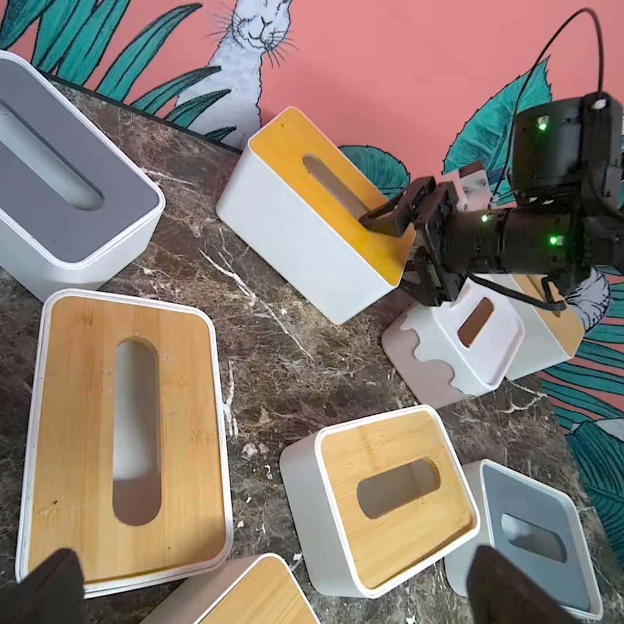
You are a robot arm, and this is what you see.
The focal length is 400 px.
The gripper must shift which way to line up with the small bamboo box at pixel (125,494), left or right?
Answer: left
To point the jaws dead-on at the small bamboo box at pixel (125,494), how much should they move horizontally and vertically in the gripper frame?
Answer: left 9.1 cm; down 10.3 cm
